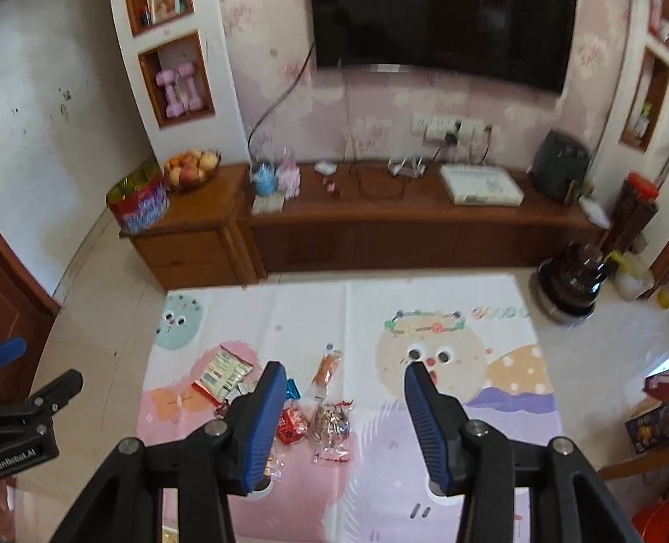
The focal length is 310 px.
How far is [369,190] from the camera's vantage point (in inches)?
47.24

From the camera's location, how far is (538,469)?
56 mm

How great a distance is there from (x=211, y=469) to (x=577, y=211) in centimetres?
160.3

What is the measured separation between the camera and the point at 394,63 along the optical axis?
96.3cm

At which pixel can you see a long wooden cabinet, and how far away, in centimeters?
(394, 225), 114.4 centimeters

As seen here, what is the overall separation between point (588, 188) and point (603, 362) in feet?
2.87

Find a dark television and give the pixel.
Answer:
(443,19)

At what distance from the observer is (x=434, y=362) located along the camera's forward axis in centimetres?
41.7

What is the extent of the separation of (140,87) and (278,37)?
60.4cm

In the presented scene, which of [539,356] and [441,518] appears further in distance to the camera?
[539,356]

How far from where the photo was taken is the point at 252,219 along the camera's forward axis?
45.41 inches

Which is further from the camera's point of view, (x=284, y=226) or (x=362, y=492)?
(x=284, y=226)

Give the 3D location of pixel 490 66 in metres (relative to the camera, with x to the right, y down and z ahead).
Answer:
(0.617, -0.841, 0.914)

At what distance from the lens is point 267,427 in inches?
3.42

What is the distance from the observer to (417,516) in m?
0.28

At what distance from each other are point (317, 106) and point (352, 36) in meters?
0.36

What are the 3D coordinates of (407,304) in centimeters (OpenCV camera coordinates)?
(11.9, 5.3, 48.7)

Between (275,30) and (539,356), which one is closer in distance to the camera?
(539,356)

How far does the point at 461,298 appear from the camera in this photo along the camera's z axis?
19.10 inches
